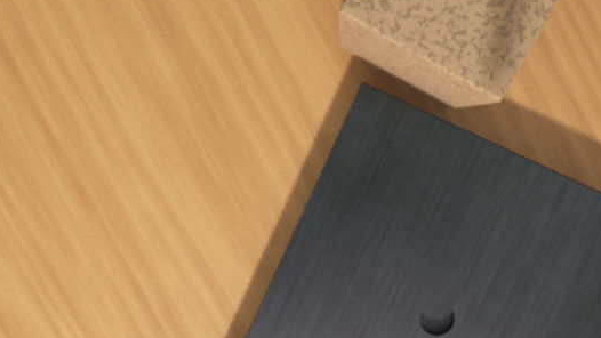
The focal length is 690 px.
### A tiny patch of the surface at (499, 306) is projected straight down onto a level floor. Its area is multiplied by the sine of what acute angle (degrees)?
90°

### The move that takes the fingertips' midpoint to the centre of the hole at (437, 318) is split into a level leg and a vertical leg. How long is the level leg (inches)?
2in

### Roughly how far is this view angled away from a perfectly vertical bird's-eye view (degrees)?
5°

